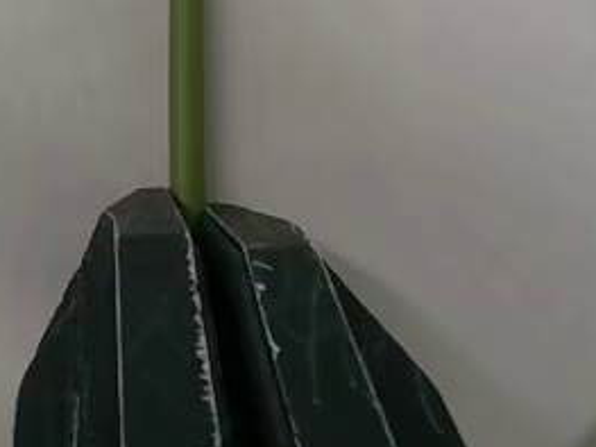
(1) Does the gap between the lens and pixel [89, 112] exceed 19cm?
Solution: No.
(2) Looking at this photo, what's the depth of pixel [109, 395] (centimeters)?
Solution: 6.3cm.
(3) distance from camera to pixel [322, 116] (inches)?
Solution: 4.3in.
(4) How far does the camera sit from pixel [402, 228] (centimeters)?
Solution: 10.8cm.
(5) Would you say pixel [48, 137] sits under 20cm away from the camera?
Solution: Yes.
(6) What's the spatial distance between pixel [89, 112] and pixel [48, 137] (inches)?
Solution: 0.2in.
